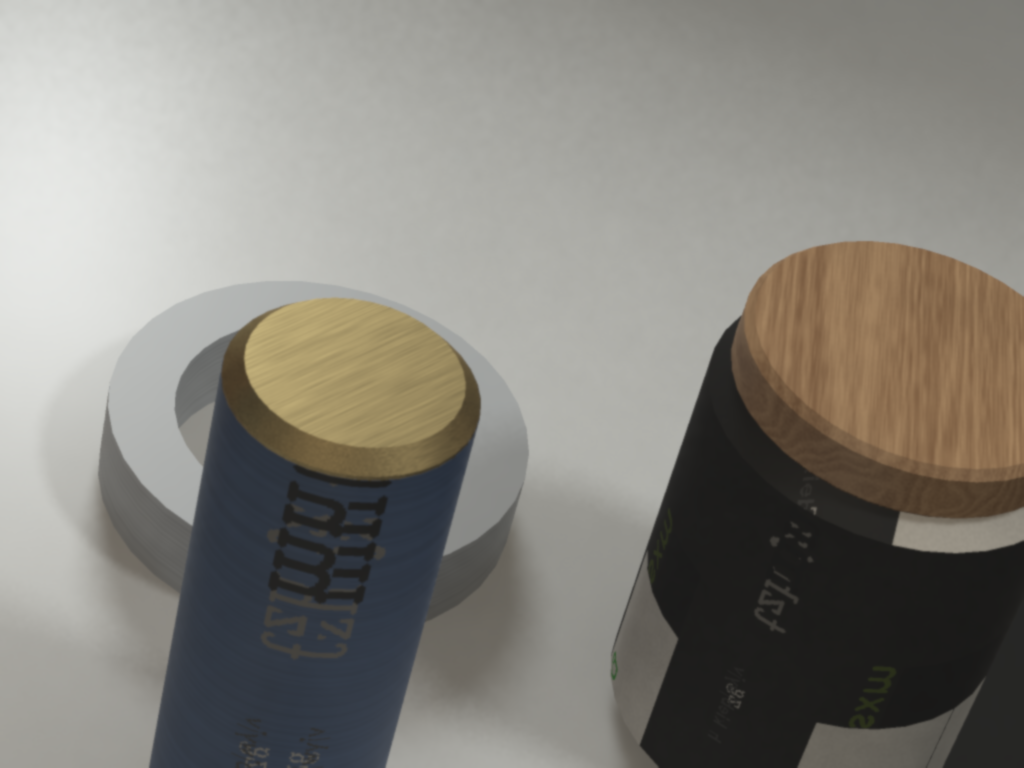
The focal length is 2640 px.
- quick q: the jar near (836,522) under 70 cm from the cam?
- Yep.
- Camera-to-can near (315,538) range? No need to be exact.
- 52 cm.
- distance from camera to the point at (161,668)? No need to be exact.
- 64 cm.
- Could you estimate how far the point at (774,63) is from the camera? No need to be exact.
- 90 cm.
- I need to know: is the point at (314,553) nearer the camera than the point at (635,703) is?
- Yep.
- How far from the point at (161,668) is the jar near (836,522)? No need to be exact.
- 17 cm.
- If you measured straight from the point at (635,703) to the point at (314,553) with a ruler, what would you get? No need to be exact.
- 14 cm.
